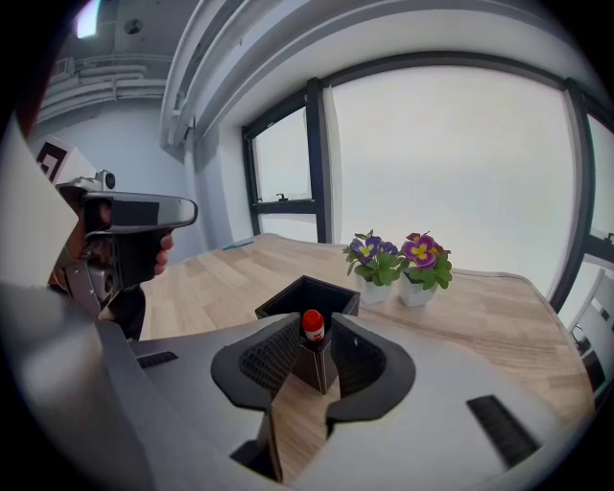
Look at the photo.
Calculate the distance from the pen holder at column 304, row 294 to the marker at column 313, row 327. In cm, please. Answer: approximately 9.5 cm
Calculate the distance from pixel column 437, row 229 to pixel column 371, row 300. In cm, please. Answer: approximately 67.0 cm
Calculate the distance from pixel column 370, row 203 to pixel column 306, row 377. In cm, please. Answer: approximately 87.4 cm
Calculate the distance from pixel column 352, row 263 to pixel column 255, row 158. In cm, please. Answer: approximately 153.1 cm
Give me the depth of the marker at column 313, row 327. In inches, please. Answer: approximately 4.4 in
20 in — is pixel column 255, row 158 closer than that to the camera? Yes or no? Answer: no
